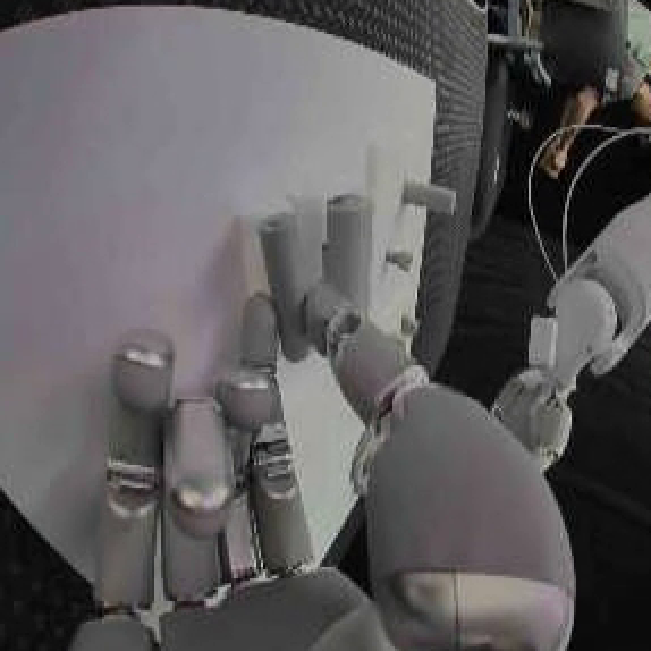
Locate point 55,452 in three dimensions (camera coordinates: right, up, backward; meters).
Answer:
(-0.085, -0.028, -0.068)

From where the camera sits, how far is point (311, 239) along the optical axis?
14.0 cm

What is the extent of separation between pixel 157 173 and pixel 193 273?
0.105 ft

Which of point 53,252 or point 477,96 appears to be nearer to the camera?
point 53,252

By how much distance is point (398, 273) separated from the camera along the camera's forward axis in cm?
28.4

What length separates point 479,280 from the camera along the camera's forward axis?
68.78 inches

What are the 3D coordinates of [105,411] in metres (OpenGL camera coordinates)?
(-0.074, -0.020, -0.084)

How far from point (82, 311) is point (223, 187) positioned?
61 mm

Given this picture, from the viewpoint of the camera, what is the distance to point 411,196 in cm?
23.8

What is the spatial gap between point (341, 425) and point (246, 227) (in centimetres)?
17.4

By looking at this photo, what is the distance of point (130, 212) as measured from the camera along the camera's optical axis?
0.081m

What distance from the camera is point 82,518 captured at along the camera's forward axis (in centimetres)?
7.7

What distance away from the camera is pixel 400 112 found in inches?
8.76

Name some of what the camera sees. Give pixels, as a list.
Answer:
- grey block (293, 271)

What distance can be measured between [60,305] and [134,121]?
1.91 inches

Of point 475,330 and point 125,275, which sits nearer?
point 125,275

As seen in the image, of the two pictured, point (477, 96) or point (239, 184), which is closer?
point (239, 184)

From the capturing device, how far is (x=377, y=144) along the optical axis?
7.94 inches
